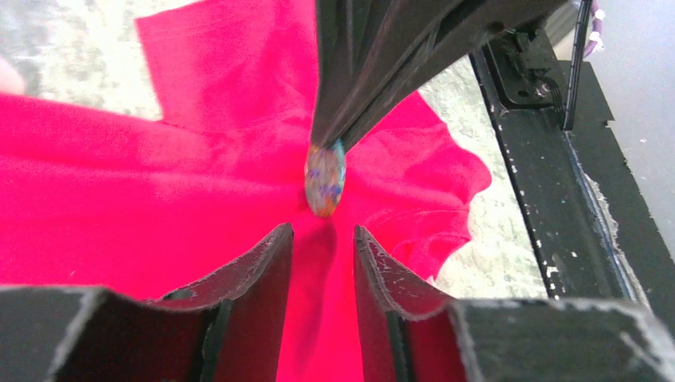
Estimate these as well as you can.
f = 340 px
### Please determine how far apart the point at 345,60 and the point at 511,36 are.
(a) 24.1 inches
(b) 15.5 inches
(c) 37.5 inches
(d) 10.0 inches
(d)

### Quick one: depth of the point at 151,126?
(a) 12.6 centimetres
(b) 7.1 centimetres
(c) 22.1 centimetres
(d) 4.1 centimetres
(c)

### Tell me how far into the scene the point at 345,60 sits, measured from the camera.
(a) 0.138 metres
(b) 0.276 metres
(a)

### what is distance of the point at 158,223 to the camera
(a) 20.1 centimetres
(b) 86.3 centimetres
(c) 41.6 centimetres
(a)

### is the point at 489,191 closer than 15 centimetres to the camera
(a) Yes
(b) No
(b)

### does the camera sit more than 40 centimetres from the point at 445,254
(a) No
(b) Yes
(a)

